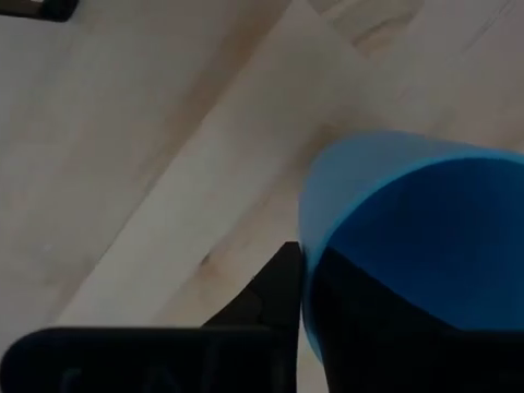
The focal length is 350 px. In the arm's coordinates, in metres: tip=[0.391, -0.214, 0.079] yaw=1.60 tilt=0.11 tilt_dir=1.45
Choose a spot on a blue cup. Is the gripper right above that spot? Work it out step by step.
Blue cup: pixel (457, 218)
Where the gripper would land: (276, 179)
Error right in the image ≈ 0.067 m
Error up in the image ≈ -0.001 m
Image right, in the arm's axes = (cos(yaw), sin(yaw)) = (cos(1.60), sin(1.60)) = (-0.029, 1.000)
Image up, in the arm's axes = (-sin(yaw), cos(yaw)) = (-1.000, -0.029)
Move = error right * image right + error up * image up = 0.067 * (-0.029, 1.000) + (-0.001) * (-1.000, -0.029) = (-0.001, 0.067) m
Target = tip + move = (0.391, -0.214) + (-0.001, 0.067) = (0.390, -0.147) m
Distance to move = sqrt((-0.001)^2 + 0.067^2) = 0.067 m
Lined up (within 0.02 m)? 0.067 >= 0.02, so no
